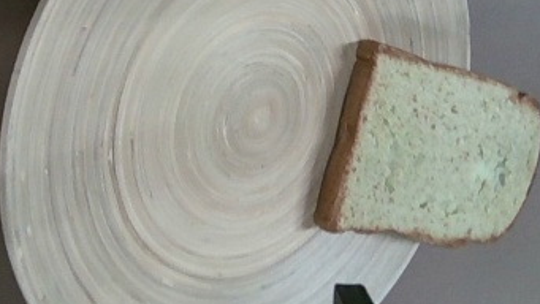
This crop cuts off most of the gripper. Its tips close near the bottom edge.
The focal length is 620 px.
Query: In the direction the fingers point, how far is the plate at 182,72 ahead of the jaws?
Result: Still 14.8 cm.
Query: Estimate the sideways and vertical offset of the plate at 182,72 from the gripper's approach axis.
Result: It's 0.5 cm to the right and 4.7 cm up.
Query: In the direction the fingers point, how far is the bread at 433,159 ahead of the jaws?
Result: Still 21.1 cm.
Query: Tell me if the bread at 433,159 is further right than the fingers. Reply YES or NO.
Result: YES
